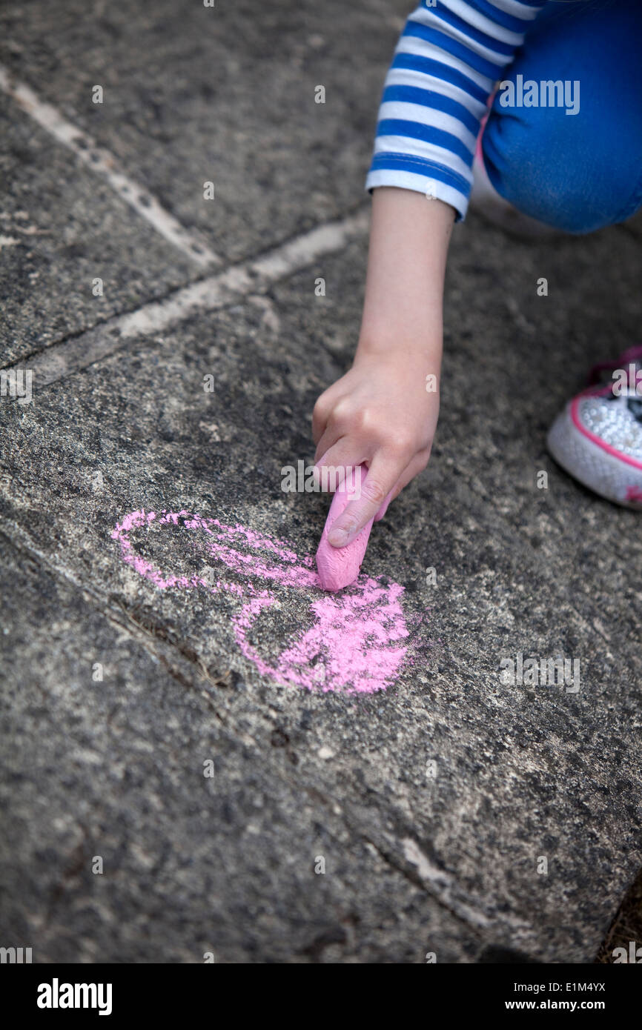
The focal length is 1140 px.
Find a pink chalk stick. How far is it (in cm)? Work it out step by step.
Position in the image: (348, 555)
Opposite edges: (335, 590), (362, 467)
Span in pixels = √((362 - 335)² + (590 - 467)²) = 126 px
True span ≈ 7.5 cm
Distance = focal length × true span / span in pixels = 1140 × 7.5 / 126 = 67.9 cm
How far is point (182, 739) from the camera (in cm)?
59.5
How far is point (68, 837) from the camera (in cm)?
55.3
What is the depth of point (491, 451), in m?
0.821
